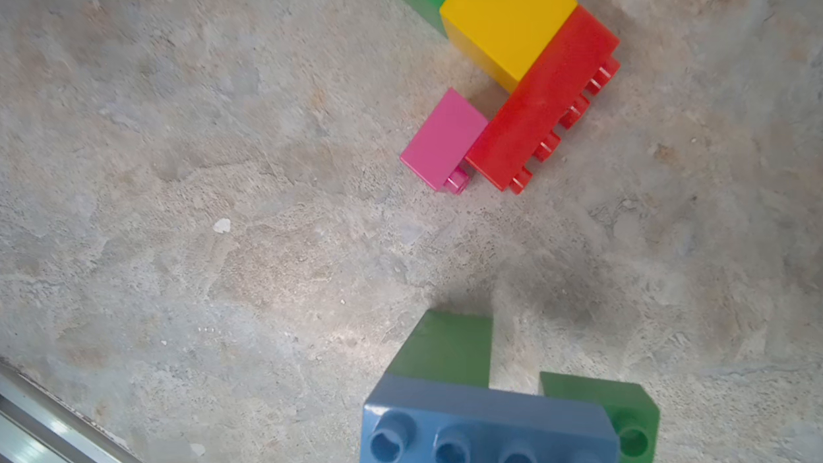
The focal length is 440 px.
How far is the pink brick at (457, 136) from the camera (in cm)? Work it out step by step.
True span ≈ 3.1 cm
Endpoints: (425, 181), (476, 110)
Apparent span = √((476 - 425)² + (181 - 110)²) = 87 px
Depth = focal length × true span / apparent span = 440 × 3.1 / 87 = 15.7 cm
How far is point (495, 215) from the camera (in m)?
0.20
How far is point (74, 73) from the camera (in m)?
0.22
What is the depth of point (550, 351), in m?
0.20
